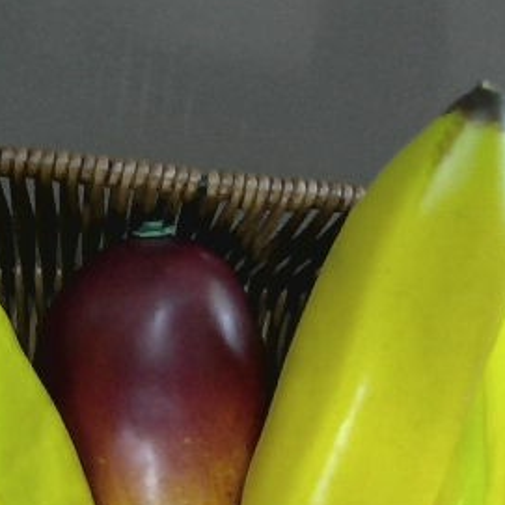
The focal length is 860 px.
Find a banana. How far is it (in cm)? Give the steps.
Location: (418, 278)
Edge pixels: (269, 419), (445, 469)
Apparent span = sqrt((445 - 269)^2 + (469 - 419)^2) = 183 px
Physical span ≈ 3.9 cm
Distance = focal length * physical span / apparent span = 860 * 3.9 / 183 = 18.3 cm
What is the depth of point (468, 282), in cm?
17.0
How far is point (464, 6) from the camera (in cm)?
24.2
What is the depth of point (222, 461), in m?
0.21
